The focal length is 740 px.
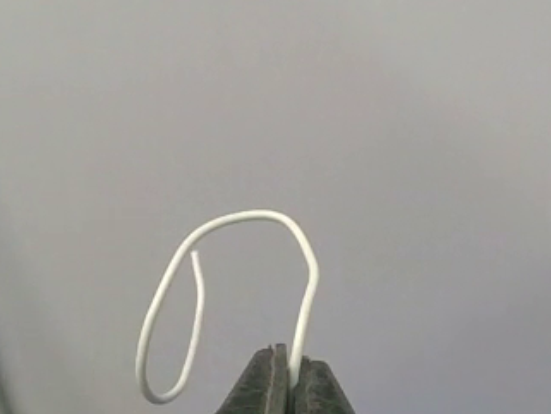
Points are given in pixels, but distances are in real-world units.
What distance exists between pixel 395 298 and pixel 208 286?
0.156 meters

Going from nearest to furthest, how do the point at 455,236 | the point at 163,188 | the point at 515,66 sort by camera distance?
the point at 515,66
the point at 455,236
the point at 163,188

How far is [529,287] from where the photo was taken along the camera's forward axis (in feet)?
1.130

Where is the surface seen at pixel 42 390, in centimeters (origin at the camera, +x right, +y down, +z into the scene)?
(-24.9, 19.7, 78.4)

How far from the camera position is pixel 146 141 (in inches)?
19.15

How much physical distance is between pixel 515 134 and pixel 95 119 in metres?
0.297

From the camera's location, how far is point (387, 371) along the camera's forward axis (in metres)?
0.433

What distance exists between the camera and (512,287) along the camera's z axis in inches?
13.82

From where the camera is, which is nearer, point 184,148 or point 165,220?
point 184,148

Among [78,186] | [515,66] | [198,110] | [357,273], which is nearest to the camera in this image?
[515,66]

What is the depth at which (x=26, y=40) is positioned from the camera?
0.526m

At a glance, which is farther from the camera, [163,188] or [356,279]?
[163,188]

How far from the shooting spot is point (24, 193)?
2.034ft

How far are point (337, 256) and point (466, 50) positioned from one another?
0.475ft

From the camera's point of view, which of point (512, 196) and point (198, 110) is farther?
point (198, 110)

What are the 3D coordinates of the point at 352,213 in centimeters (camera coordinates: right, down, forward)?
(4.2, 0.4, 39.9)

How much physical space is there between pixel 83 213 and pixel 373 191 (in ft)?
0.908

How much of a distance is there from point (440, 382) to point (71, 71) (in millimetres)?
311

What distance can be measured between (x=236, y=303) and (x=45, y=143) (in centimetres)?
19.4

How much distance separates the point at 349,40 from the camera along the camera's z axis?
0.356 metres

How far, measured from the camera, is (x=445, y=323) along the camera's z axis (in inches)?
15.27

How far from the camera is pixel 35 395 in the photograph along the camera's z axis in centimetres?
80.5

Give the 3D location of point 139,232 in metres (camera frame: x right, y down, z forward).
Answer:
(-0.097, 0.020, 0.538)
